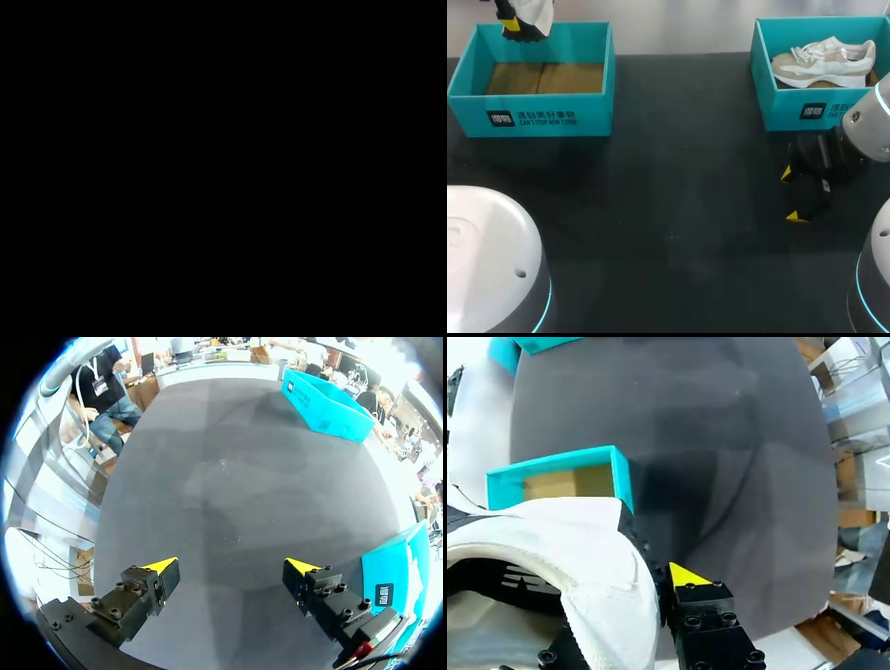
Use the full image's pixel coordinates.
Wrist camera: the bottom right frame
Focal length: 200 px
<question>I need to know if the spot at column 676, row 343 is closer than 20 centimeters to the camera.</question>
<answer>no</answer>
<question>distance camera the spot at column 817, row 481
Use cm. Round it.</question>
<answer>49 centimeters</answer>
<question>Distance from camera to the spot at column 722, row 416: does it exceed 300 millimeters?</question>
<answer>yes</answer>
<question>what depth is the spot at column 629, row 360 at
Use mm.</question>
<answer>435 millimeters</answer>
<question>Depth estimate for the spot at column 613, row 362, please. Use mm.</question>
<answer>432 millimeters</answer>
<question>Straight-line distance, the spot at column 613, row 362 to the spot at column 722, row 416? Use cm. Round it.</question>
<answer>32 centimeters</answer>
